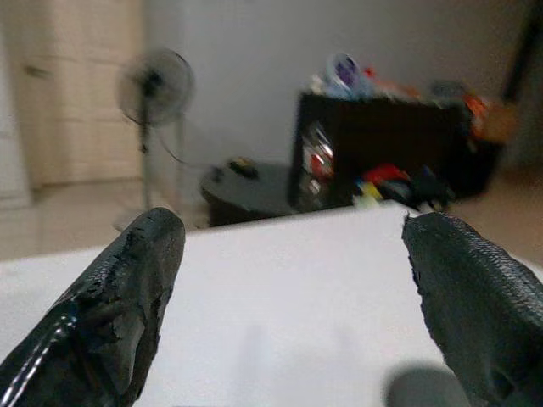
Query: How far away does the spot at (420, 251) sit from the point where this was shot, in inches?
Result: Roughly 3.5in.
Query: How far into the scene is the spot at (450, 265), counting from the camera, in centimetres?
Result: Close to 7.6cm.
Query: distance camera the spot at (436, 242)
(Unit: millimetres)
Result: Maybe 82mm.
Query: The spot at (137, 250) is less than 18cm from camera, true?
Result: yes
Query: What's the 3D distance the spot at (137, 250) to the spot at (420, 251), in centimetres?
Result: 7.0cm or so.
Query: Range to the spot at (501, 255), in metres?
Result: That's 0.069m.
